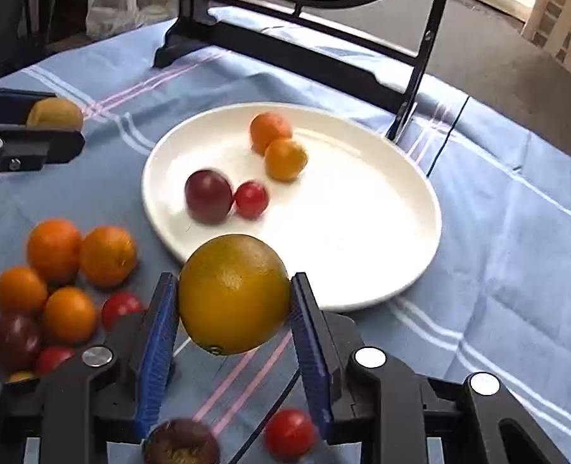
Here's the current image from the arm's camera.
1. Estimate the camera's range to the surface at <100, 66>. Answer in metres. Number only.
0.458
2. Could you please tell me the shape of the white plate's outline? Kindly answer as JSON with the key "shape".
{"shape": "round"}
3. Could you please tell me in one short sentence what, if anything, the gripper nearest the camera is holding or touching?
It is holding a round, yellow-orange fruit between its fingers.
4. Please identify which of the surface at <204, 90> and the surface at <502, 1> is nearest the camera.
surface at <204, 90>
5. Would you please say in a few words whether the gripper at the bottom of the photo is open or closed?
Partly open, around an object
6. Guess how far the larger yellow-orange fruit at <234, 293> is from the lens. Answer in metres. Number only.
0.113
